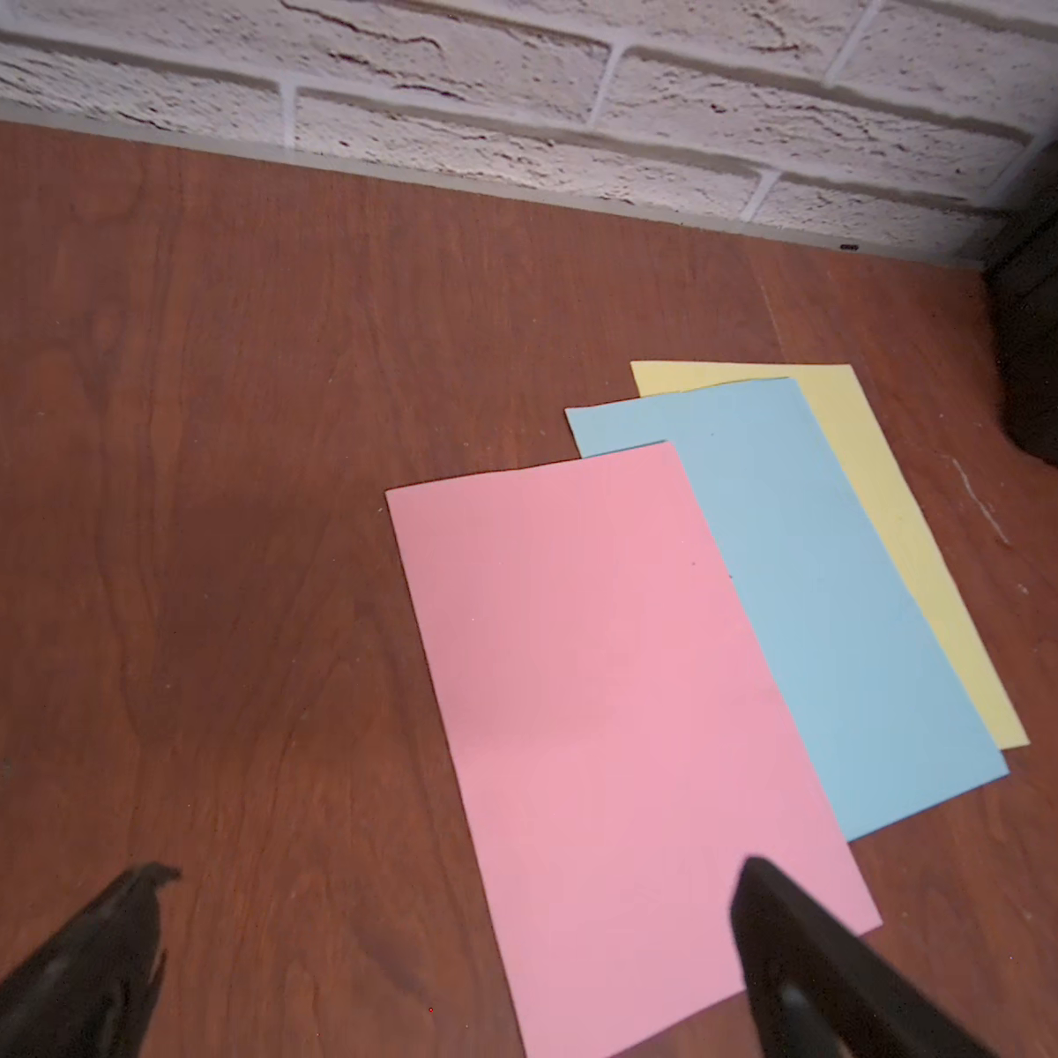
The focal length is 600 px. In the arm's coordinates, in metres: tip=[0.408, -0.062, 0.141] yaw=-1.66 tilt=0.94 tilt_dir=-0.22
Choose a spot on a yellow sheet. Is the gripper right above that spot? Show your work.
Yellow sheet: pixel (902, 532)
Going straight down, the gripper lands at: (386, 871)
Error right in the picture ≈ 0.267 m
Error up in the picture ≈ 0.148 m
Picture right, in the arm's axes = (cos(yaw), sin(yaw)) = (cos(-1.66), sin(-1.66)) = (-0.089, -0.996)
Picture up, in the arm's axes = (-sin(yaw), cos(yaw)) = (0.996, -0.089)
Move = error right × picture right + error up × picture up = 0.267 × (-0.089, -0.996) + 0.148 × (0.996, -0.089) = (0.124, -0.279) m
New position = tip + move = (0.408, -0.062) + (0.124, -0.279) = (0.532, -0.341) m
Distance to move = √(0.124² + (-0.279)²) = 0.305 m
Lined up (within 0.02 m)? 0.305 ≥ 0.02, so no
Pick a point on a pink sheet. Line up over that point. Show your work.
Pink sheet: pixel (608, 715)
Going straight down, the gripper lands at: (386, 871)
Error right in the picture ≈ 0.090 m
Error up in the picture ≈ 0.053 m
Picture right, in the arm's axes = (cos(yaw), sin(yaw)) = (cos(-1.66), sin(-1.66)) = (-0.089, -0.996)
Picture up, in the arm's axes = (-sin(yaw), cos(yaw)) = (0.996, -0.089)
Move = error right × picture right + error up × picture up = 0.090 × (-0.089, -0.996) + 0.053 × (0.996, -0.089) = (0.045, -0.094) m
New position = tip + move = (0.408, -0.062) + (0.045, -0.094) = (0.453, -0.156) m
Distance to move = √(0.045² + (-0.094)²) = 0.104 m
Already lined up (within 0.02 m)? 0.104 ≥ 0.02, so no
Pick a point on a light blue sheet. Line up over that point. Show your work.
Light blue sheet: pixel (827, 596)
Going straight down, the gripper lands at: (386, 871)
Error right in the picture ≈ 0.209 m
Error up in the picture ≈ 0.110 m
Picture right, in the arm's axes = (cos(yaw), sin(yaw)) = (cos(-1.66), sin(-1.66)) = (-0.089, -0.996)
Picture up, in the arm's axes = (-sin(yaw), cos(yaw)) = (0.996, -0.089)
Move = error right × picture right + error up × picture up = 0.209 × (-0.089, -0.996) + 0.110 × (0.996, -0.089) = (0.091, -0.218) m
New position = tip + move = (0.408, -0.062) + (0.091, -0.218) = (0.499, -0.280) m
Distance to move = √(0.091² + (-0.218)²) = 0.236 m
Already lined up (within 0.02 m)? 0.236 ≥ 0.02, so no
